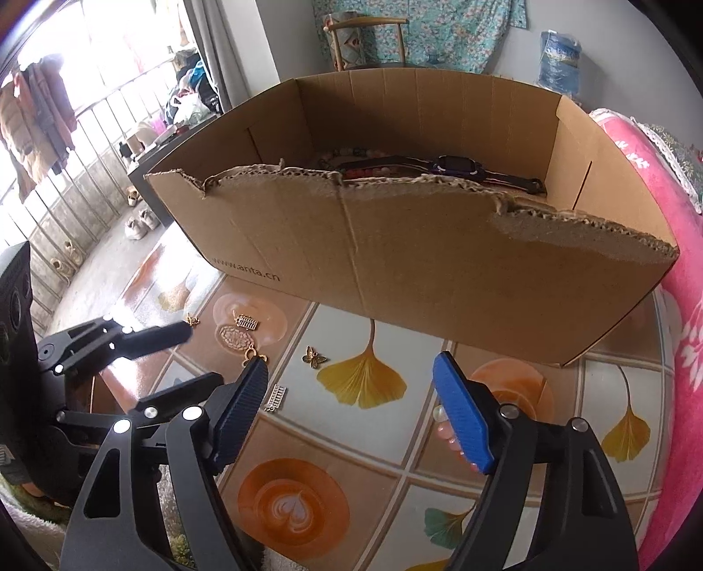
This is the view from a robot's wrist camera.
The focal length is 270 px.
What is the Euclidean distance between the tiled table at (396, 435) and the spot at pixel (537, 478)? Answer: 0.092 meters
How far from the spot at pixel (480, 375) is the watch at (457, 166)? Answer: 0.203 meters
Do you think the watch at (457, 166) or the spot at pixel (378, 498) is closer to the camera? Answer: the spot at pixel (378, 498)
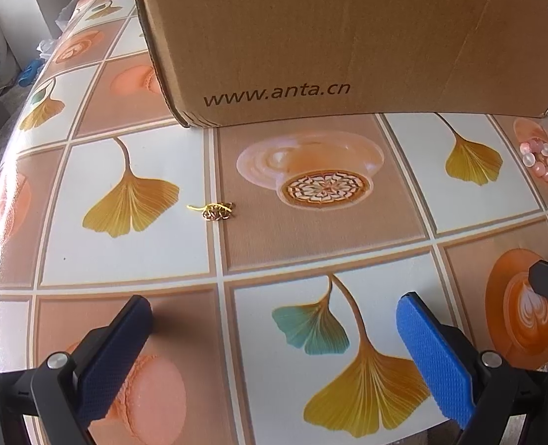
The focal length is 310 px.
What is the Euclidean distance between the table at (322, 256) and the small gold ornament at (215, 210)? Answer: 0.052 meters
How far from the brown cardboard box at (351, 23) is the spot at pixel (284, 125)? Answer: 0.068 meters
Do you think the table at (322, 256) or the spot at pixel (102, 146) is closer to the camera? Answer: the table at (322, 256)
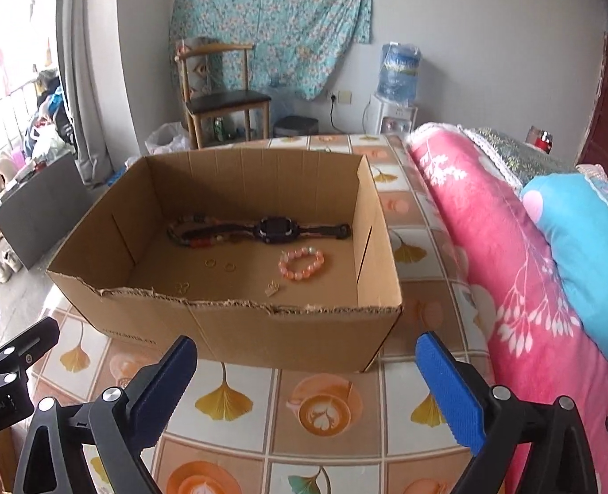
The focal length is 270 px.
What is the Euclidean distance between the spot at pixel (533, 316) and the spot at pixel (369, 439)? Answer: 0.247 meters
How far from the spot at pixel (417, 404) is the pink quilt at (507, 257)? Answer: 0.253 meters
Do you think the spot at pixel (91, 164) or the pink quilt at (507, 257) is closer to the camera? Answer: the pink quilt at (507, 257)
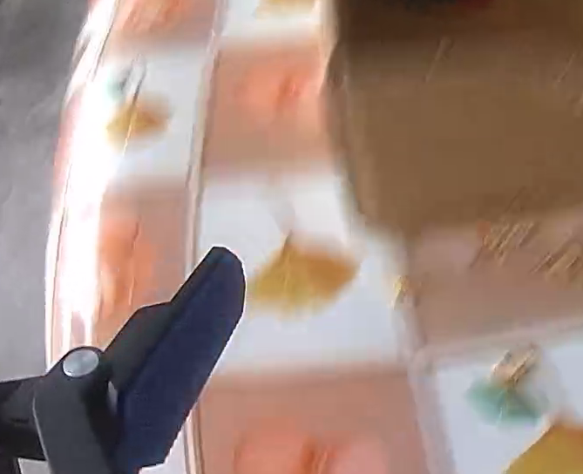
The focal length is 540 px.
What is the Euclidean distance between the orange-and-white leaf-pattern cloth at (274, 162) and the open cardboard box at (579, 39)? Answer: 0.193 meters
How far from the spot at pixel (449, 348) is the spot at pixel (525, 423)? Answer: 0.045 meters
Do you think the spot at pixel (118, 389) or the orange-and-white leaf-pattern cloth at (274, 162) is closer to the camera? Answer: the spot at pixel (118, 389)
